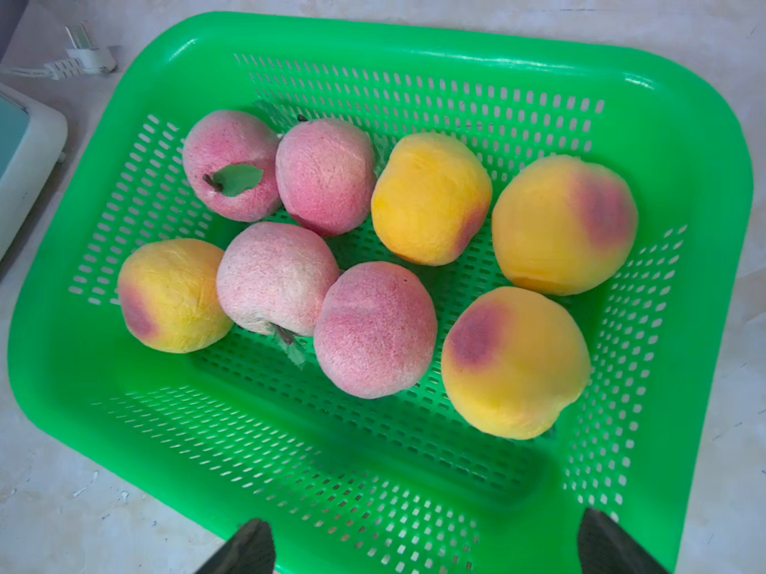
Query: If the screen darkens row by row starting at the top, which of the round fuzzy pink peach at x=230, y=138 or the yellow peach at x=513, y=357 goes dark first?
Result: The round fuzzy pink peach.
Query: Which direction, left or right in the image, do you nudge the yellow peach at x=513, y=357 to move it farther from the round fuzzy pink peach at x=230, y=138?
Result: Right.
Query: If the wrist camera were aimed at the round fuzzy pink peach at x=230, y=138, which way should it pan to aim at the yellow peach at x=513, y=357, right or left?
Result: Right.
